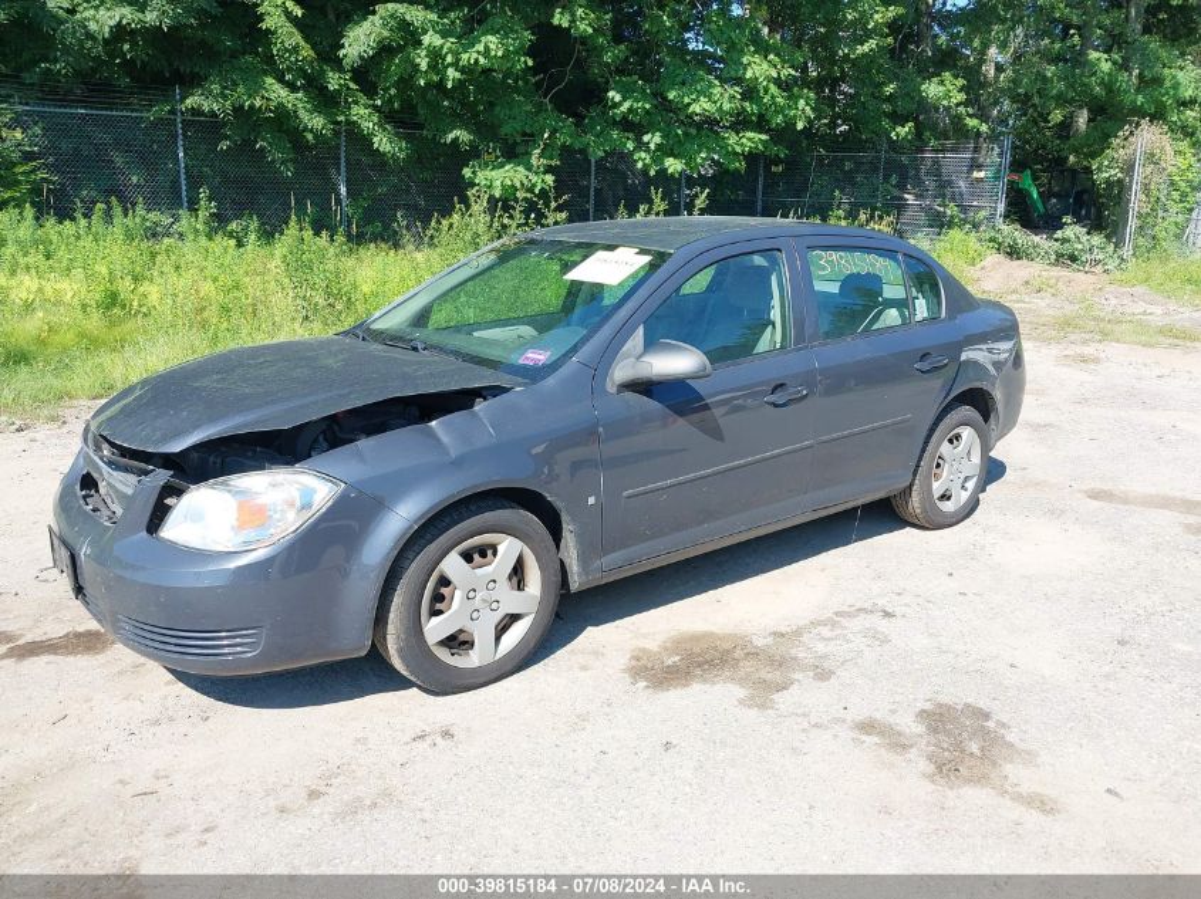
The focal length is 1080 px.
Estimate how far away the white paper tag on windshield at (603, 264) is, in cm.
470.7
